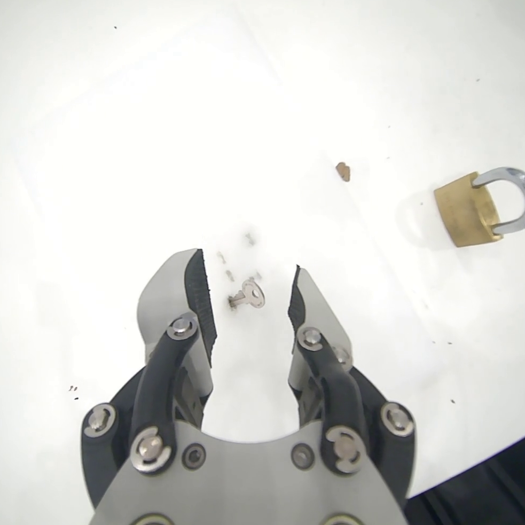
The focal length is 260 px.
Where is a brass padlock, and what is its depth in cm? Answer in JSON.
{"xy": [470, 217], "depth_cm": 15.6}
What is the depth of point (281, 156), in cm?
18.1
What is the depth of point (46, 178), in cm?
18.5
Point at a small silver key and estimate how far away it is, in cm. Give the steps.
Location: (251, 297)
Edges: (233, 308), (260, 288)
Apparent span = √((260 - 233)² + (308 - 288)²) = 34 px
Physical span ≈ 2.5 cm
Depth = focal length × physical span / apparent span = 260 × 2.5 / 34 = 19.1 cm
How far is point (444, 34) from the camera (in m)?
0.178
